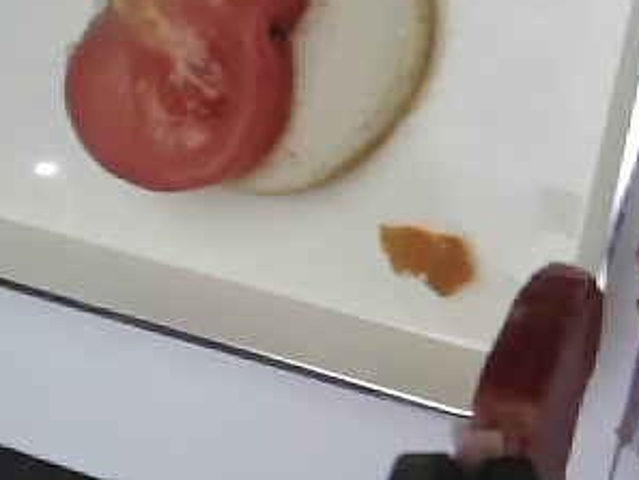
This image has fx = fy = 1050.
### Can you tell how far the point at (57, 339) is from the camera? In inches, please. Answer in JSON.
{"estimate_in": 12.5}

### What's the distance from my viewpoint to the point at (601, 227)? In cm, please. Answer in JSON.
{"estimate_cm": 24.9}

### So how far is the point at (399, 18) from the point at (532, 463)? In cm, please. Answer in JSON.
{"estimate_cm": 15.3}

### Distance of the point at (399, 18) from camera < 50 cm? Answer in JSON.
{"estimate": true}

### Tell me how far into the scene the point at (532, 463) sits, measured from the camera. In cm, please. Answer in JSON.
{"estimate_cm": 11.6}

